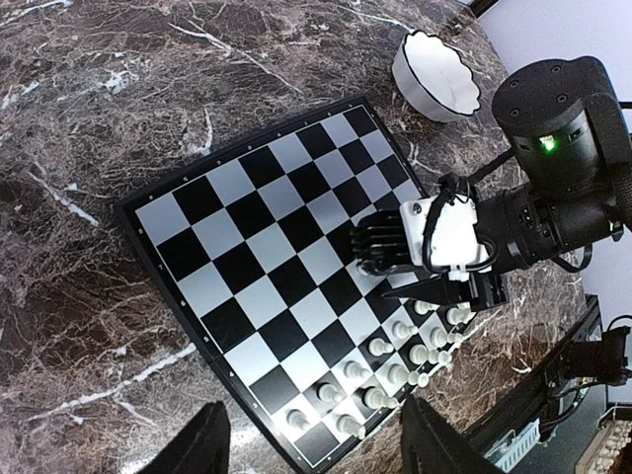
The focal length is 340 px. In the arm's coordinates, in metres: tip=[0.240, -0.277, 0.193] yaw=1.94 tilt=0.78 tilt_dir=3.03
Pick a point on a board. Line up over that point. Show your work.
Board: at (240, 236)
Going straight down, the gripper lands at: (223, 361)
Offset right in the picture ≈ 0.011 m
Offset up in the picture ≈ 0.098 m
Picture right, in the arm's axes = (cos(yaw), sin(yaw)) = (cos(1.94), sin(1.94)) = (-0.361, 0.933)
Picture up, in the arm's axes = (-sin(yaw), cos(yaw)) = (-0.933, -0.361)
Move = offset right * picture right + offset up * picture up = 0.011 * (-0.361, 0.933) + 0.098 * (-0.933, -0.361) = (-0.095, -0.025) m
New position = tip + move = (0.240, -0.277) + (-0.095, -0.025) = (0.145, -0.302) m
Length of the move = sqrt((-0.095)^2 + (-0.025)^2) = 0.098 m
Lined up already (within 0.02 m)? 0.098 >= 0.02, so no
